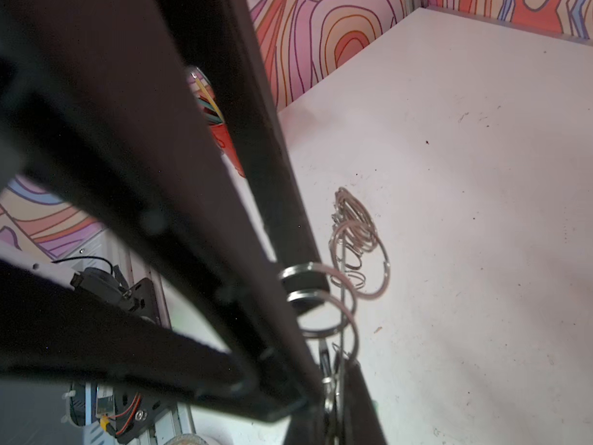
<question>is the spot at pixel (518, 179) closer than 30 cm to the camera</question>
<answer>No</answer>
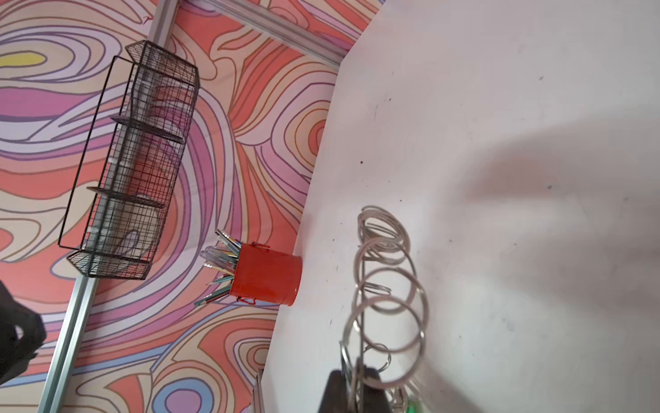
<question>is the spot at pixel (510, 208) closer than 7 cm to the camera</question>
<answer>No</answer>
